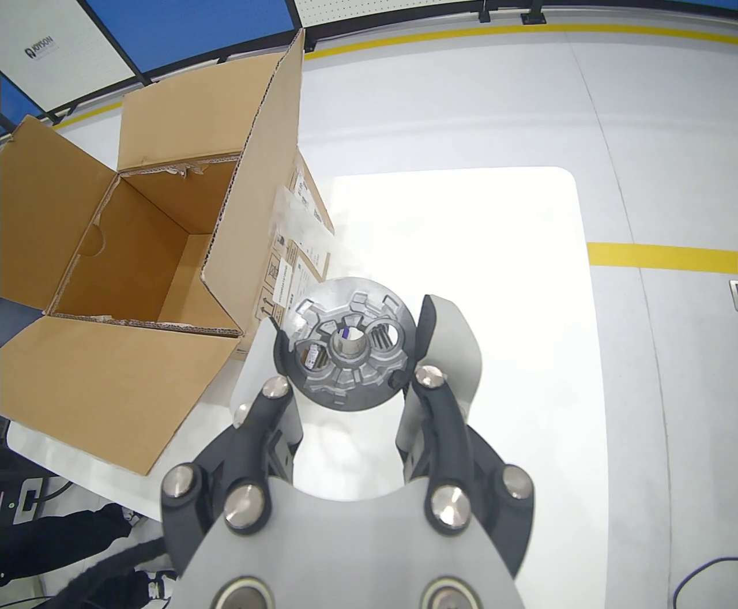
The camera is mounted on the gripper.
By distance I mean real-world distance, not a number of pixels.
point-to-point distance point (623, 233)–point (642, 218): 11.2 centimetres
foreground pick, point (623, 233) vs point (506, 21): Point (623, 233)
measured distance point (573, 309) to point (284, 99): 40.3 centimetres
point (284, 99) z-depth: 22.8 centimetres
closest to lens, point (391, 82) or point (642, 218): Point (642, 218)
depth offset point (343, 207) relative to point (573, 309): 12.8 centimetres
